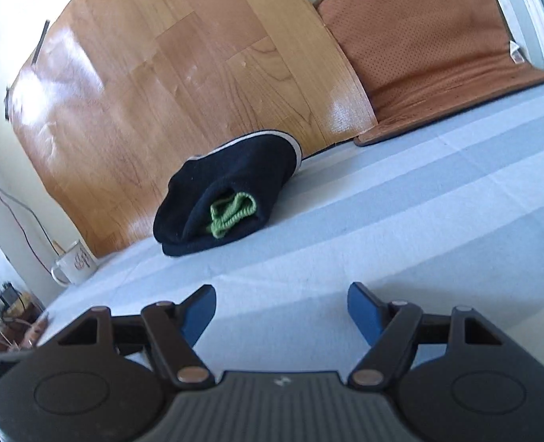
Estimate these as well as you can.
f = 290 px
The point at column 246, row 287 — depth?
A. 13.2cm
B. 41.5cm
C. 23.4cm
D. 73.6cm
C.
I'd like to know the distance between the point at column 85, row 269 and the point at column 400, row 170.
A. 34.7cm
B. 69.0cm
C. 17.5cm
B.
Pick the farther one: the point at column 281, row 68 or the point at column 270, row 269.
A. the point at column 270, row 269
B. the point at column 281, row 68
B.
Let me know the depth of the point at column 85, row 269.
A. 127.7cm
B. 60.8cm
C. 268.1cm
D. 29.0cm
B.
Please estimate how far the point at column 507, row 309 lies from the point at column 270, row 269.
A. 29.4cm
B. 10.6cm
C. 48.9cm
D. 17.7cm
D.
